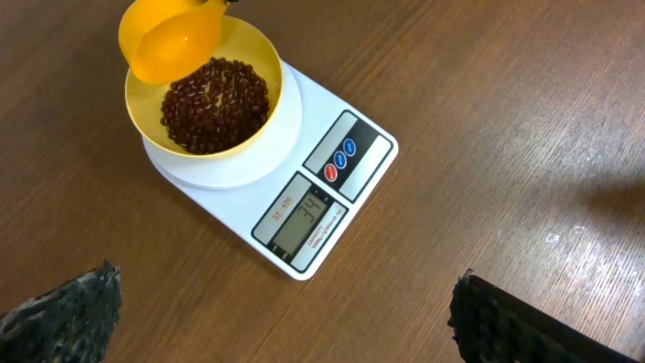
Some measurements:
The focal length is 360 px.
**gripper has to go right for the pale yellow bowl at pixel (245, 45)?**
no

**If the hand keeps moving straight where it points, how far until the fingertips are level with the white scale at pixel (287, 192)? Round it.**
It's 20cm.

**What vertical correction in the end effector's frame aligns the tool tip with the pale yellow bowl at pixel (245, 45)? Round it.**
It's 3cm up in the gripper's frame.

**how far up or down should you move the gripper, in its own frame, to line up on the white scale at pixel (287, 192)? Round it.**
Move 9cm down.

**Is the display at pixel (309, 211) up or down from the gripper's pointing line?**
It's down.

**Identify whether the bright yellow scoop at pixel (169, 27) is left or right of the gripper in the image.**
Easy: left.

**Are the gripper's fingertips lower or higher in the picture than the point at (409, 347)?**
The gripper's fingertips are higher in the picture.

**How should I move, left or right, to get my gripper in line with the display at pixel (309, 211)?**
For the display at pixel (309, 211), it's right.

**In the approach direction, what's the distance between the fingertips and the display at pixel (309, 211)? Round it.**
19cm forward.

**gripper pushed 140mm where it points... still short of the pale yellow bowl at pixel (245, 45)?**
yes

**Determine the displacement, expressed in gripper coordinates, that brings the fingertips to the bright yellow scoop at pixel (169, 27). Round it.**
Go 8cm left, 5cm up and 17cm forward.

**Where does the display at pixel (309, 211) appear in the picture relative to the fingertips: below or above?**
The display at pixel (309, 211) appears above the fingertips in the picture.

